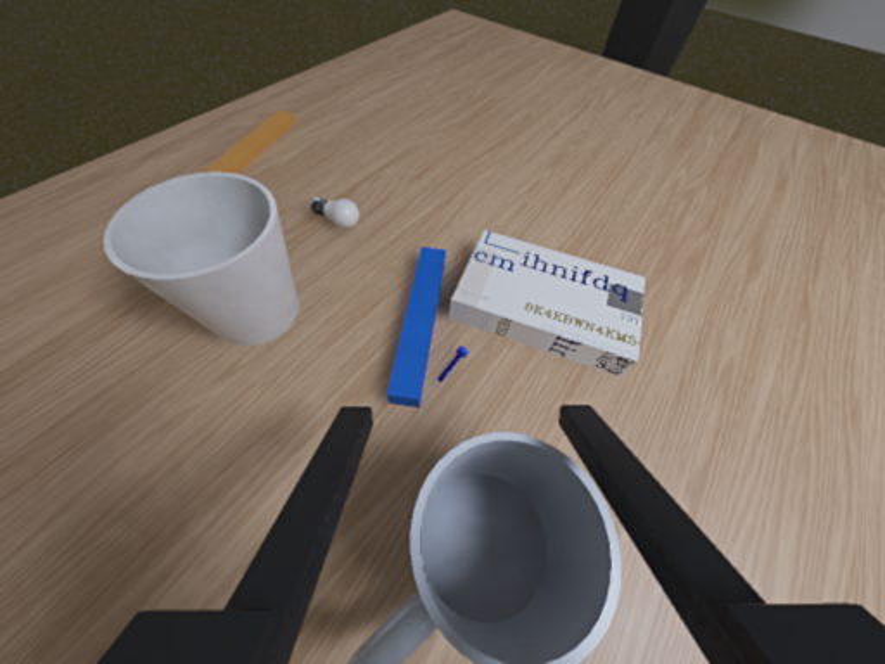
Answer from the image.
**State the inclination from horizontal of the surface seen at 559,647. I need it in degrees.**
90

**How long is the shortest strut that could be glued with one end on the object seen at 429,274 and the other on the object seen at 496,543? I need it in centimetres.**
5

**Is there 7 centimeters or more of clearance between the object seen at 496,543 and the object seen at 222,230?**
Yes.

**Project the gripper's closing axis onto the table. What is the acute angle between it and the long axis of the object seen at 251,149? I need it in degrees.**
71

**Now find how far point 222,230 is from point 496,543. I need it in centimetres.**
25

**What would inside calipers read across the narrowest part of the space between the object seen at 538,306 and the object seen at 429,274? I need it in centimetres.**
1

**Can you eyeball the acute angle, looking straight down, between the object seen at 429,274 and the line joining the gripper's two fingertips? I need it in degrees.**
82

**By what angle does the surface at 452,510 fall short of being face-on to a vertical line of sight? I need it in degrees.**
0

